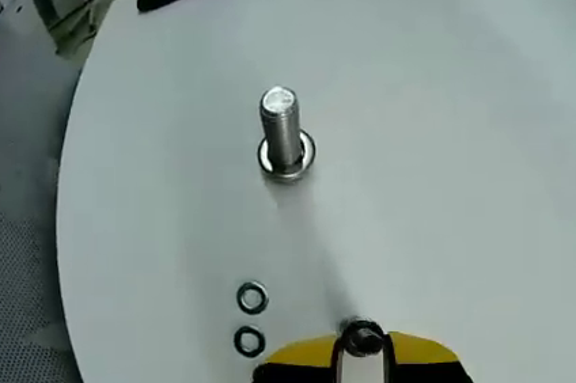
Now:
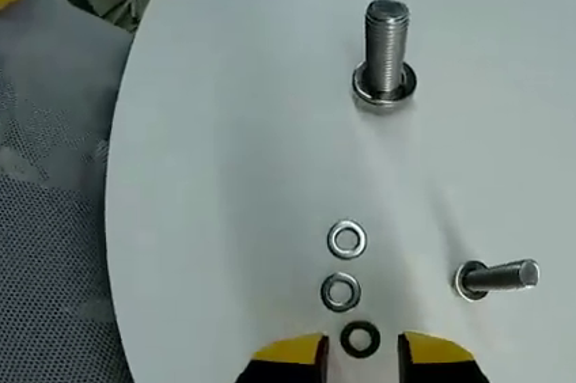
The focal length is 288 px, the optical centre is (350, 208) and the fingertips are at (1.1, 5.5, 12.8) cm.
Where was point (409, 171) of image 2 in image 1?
[306, 238]
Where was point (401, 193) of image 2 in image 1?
[298, 257]
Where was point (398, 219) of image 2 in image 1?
[295, 280]
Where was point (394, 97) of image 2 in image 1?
[293, 170]
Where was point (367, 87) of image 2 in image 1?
[269, 161]
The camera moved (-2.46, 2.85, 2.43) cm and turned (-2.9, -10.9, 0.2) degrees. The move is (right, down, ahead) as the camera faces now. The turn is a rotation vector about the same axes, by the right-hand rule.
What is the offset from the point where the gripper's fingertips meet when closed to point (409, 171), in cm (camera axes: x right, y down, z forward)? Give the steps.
Match in image 1: (306, 238)
Lens distortion: small
Corrected for the turn = (306, 238) rotated by (2.9, 10.9, -0.2) degrees = (361, 223)
Disparity in y = 223 − 171 = 52 px
Pixels from centre = 223 − 208 = 15 px
Depth = (focal length × move down − pixels from centre × move ahead) ÷ disparity = (288 × 2.85 − 15 × 2.43) ÷ 52 = (820.8 − 36.45) ÷ 52 = 784.35 ÷ 52 = 15.1 cm
Right of the camera = (x − centre x) × depth ÷ focal length = (409 − 350) × 15.1 ÷ 288 = 3.1 cm
Down from the camera = (y − centre y) × depth ÷ focal length = (171 − 208) × 15.1 ÷ 288 = -1.9 cm
From the fingertips = (right, down, depth) − fingertips = (3.1, -1.9, 15.1) − (1.1, 5.5, 12.8) = (2.0, -7.4, 2.3) cm
If I closed now, would that point be between the fingertips? no
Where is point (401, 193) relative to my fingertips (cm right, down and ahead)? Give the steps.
Match in image 1: (298, 257)
Lens distortion: small
Corrected for the turn = (298, 257) rotated by (2.9, 10.9, -0.2) degrees = (354, 242)
Disparity in y = 242 − 193 = 49 px
Pixels from centre = 242 − 208 = 34 px
Depth = (focal length × move down − pixels from centre × move ahead) ÷ disparity = (288 × 2.85 − 34 × 2.43) ÷ 49 = (820.8 − 82.62) ÷ 49 = 738.18 ÷ 49 = 15.1 cm
Right of the camera = (x − centre x) × depth ÷ focal length = (401 − 350) × 15.1 ÷ 288 = 2.7 cm
Down from the camera = (y − centre y) × depth ÷ focal length = (193 − 208) × 15.1 ÷ 288 = -0.8 cm
From the fingertips = (right, down, depth) − fingertips = (2.7, -0.8, 15.1) − (1.1, 5.5, 12.8) = (1.6, -6.3, 2.3) cm
If I closed now, would that point be between the fingertips? no
